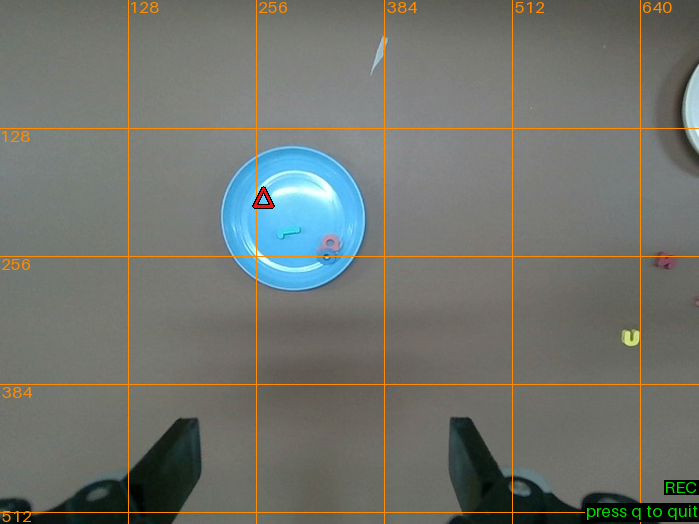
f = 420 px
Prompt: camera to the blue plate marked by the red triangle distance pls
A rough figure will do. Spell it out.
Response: five hundred ninety-four millimetres

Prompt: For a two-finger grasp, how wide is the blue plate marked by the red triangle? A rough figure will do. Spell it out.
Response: one hundred ninety-eight millimetres

